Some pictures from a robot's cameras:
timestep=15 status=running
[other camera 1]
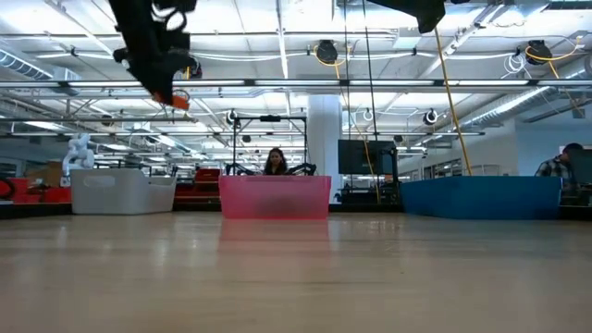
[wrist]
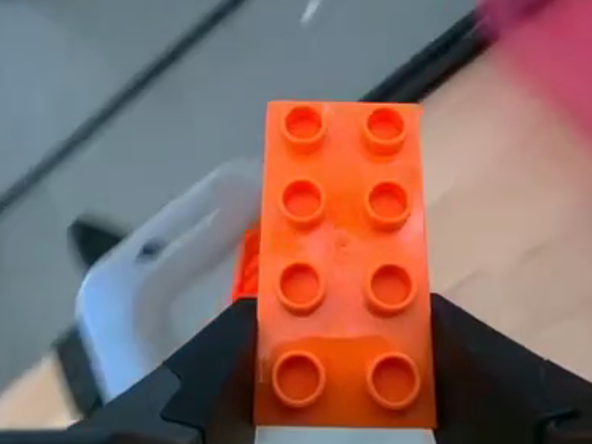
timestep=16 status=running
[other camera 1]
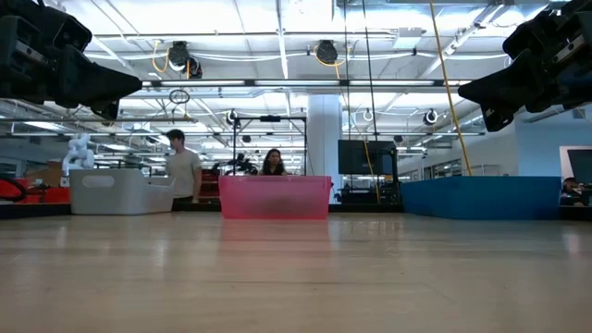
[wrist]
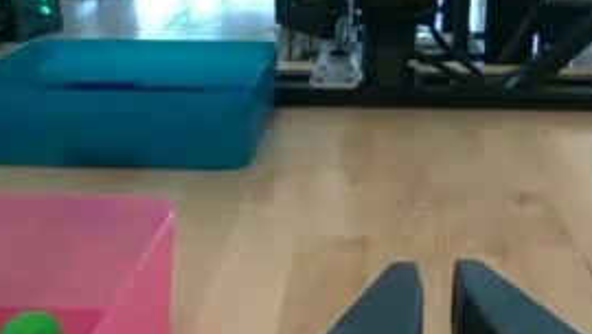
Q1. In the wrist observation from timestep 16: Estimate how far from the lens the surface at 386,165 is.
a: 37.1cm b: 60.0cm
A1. b: 60.0cm

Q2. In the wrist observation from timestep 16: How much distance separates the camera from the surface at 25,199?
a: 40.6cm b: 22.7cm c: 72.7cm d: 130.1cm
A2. a: 40.6cm

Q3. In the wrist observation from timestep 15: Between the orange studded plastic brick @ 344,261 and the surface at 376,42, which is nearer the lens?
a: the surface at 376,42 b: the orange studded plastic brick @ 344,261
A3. b: the orange studded plastic brick @ 344,261

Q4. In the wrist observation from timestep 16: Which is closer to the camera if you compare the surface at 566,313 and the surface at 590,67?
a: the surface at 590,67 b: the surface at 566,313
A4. b: the surface at 566,313

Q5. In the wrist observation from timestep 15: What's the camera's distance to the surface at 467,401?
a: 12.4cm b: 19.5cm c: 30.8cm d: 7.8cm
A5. d: 7.8cm

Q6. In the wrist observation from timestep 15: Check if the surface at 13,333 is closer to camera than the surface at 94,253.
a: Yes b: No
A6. b: No

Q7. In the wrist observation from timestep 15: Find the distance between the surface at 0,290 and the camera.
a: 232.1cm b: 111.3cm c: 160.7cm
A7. c: 160.7cm

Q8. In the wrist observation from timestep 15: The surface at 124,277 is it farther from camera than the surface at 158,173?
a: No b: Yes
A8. a: No

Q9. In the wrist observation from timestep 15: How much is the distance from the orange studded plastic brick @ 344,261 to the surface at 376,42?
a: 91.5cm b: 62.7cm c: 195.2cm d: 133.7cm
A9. d: 133.7cm

